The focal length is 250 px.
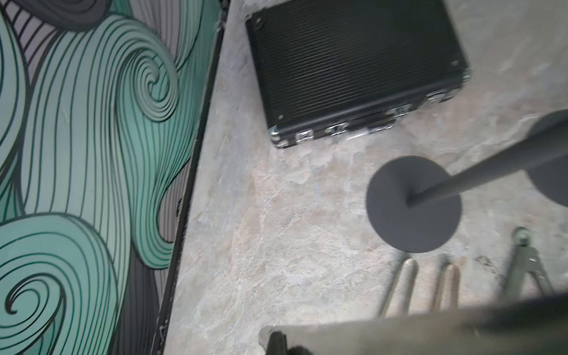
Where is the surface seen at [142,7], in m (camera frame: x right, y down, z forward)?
(-0.196, -0.220, 0.368)

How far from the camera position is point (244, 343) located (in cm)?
38.7

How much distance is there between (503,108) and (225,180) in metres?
0.471

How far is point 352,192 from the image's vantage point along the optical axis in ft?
1.329

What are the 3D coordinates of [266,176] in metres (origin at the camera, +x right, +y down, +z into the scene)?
(-0.030, 0.001, 0.434)

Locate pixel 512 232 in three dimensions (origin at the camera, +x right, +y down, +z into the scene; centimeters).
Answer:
(33.6, 7.6, 35.0)

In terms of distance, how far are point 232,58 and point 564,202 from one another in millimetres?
580

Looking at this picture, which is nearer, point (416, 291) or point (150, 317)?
point (416, 291)

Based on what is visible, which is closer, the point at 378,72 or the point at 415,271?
the point at 415,271

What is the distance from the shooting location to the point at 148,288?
1.330 ft

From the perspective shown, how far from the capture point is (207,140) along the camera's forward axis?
1.535 feet

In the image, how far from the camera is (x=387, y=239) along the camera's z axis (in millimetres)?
377

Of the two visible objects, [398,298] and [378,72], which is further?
[378,72]

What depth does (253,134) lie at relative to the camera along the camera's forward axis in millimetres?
454

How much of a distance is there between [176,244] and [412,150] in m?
0.440

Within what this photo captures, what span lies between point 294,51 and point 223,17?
22.8 cm

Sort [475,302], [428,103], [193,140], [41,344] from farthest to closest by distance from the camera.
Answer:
[193,140], [428,103], [475,302], [41,344]

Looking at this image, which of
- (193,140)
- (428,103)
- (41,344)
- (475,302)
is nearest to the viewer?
(41,344)

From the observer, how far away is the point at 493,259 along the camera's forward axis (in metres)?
0.347

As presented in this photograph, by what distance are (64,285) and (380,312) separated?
410 millimetres

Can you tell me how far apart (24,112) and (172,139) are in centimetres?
21.7

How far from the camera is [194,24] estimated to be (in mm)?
482

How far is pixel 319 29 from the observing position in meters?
0.419
